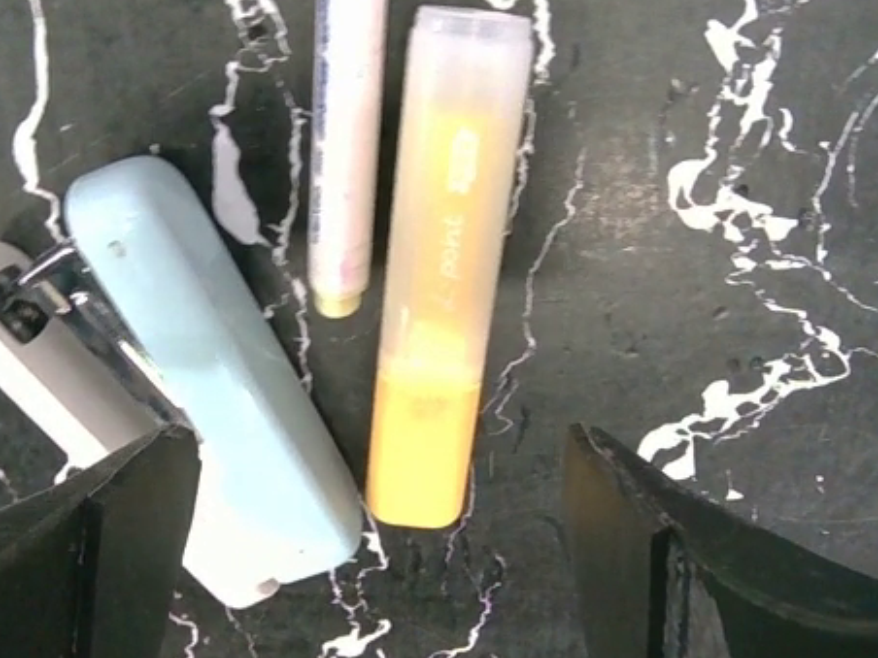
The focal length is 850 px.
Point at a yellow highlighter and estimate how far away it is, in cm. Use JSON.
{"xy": [471, 45], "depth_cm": 15.2}
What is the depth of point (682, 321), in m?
0.20
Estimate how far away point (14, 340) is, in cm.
17.0
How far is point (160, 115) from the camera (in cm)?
17.5
